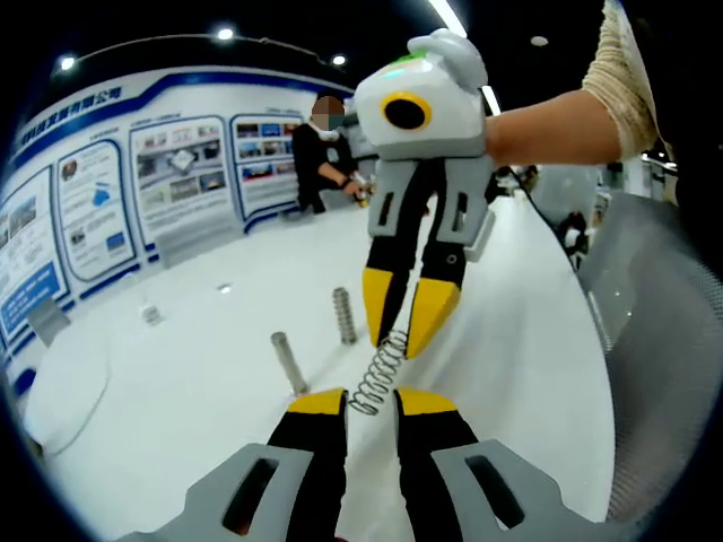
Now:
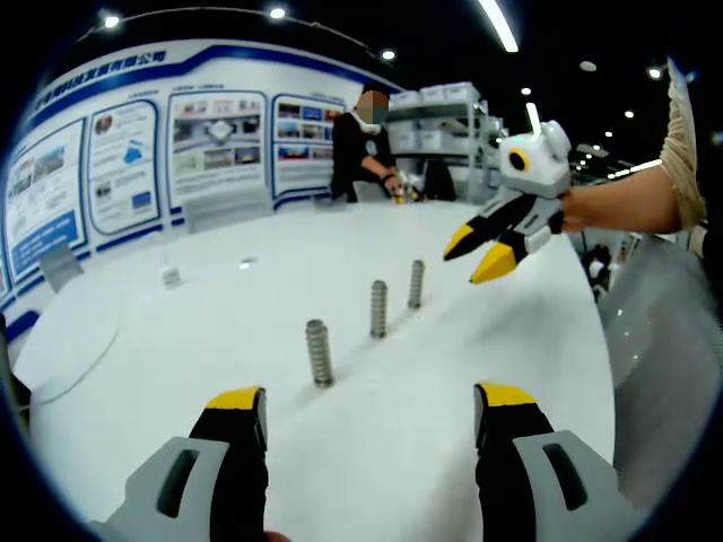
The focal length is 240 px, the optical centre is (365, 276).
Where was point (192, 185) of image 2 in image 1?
[163, 219]
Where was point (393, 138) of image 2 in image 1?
[353, 142]
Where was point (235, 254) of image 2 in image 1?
[209, 282]
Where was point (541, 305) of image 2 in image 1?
[515, 284]
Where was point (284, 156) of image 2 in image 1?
[248, 176]
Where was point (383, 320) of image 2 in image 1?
[351, 325]
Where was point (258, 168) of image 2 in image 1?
[224, 193]
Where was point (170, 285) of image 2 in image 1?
[151, 322]
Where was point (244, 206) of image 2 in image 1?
[214, 232]
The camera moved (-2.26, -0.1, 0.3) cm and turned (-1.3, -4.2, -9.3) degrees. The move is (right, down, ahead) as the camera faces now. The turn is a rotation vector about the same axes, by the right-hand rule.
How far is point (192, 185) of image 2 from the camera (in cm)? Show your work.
In image 1: (163, 219)
Lens distortion: too large to triangulate
Depth by eye ≈ 148.1 cm
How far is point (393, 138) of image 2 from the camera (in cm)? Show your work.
In image 1: (353, 142)
Lens distortion: too large to triangulate
Depth by eye ≈ 259.3 cm
